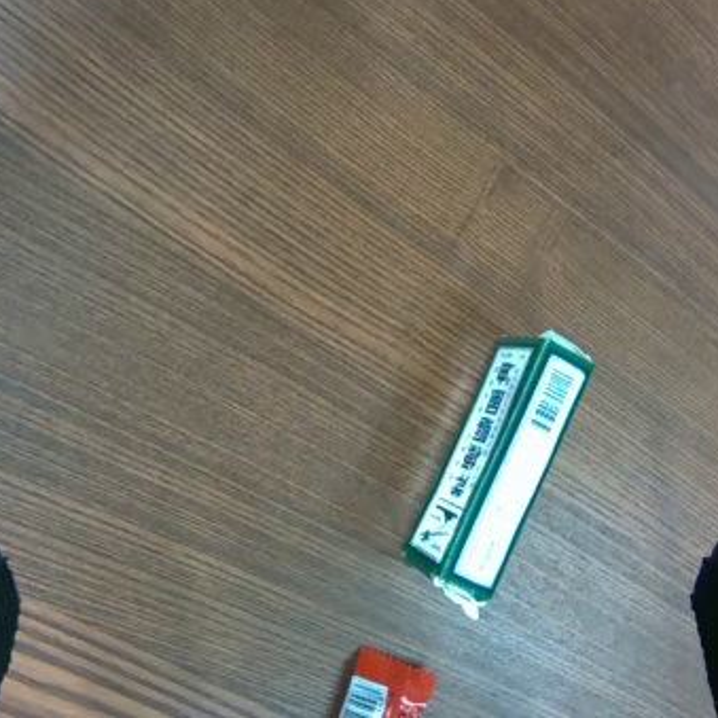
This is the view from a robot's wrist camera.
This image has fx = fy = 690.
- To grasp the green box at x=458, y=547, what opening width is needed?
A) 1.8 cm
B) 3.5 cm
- B)
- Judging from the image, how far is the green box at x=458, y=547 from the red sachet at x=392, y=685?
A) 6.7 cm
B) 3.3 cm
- A)
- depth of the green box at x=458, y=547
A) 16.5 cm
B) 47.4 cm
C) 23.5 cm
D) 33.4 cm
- C)
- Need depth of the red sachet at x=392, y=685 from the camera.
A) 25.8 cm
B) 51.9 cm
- A)
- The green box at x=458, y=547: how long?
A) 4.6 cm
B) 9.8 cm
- B)
